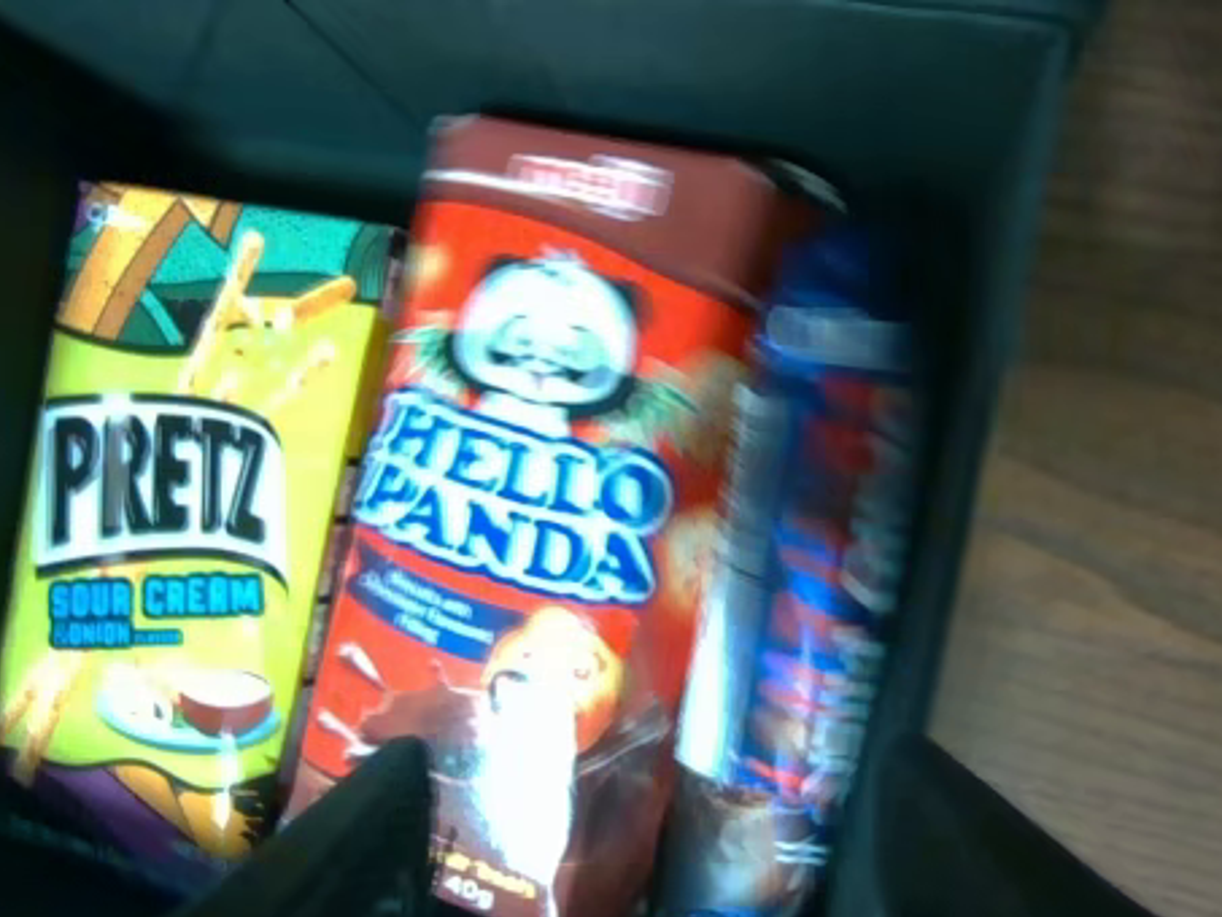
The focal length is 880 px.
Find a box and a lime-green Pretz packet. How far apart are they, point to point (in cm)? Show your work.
Box: pixel (241, 98), depth ≈ 18.1 cm
Lime-green Pretz packet: pixel (217, 335), depth ≈ 18.3 cm
Gap in the image plane ≈ 5.0 cm
Depth gap = 18.3 - 18.1 = 0.2 cm
Straight-line distance = √(gap in the image plane² + depth gap²) = √(5.0² + 0.2²) = 5.0 cm
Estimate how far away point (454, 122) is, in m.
0.157
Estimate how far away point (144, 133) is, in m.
0.201
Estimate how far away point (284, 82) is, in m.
0.169
